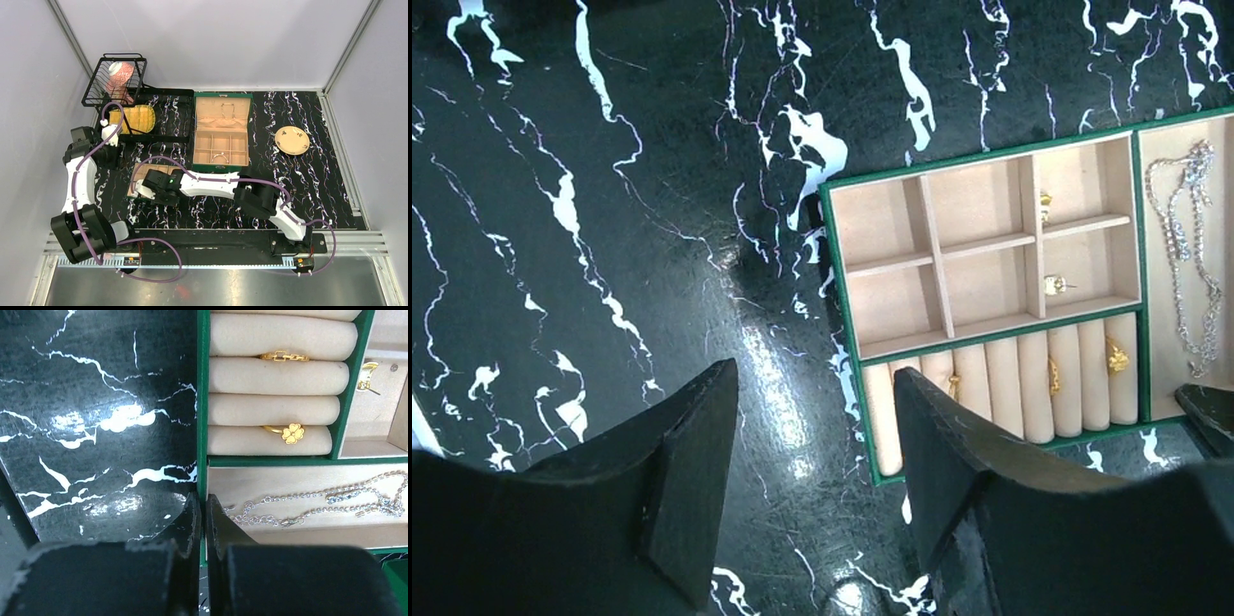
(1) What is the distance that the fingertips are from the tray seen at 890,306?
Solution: about 11.9 cm
